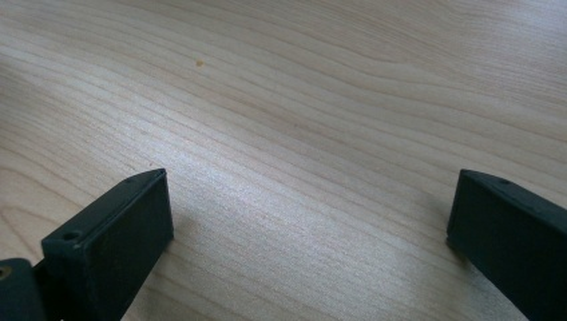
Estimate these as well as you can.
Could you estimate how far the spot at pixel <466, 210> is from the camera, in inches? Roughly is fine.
Roughly 3 in.

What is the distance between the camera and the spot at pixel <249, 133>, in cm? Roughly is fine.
11 cm, roughly.

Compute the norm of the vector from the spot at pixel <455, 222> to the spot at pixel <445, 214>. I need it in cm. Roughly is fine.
Around 2 cm, point to point.

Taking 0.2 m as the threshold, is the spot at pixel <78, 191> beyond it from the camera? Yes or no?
no

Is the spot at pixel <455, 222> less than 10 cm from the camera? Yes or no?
yes

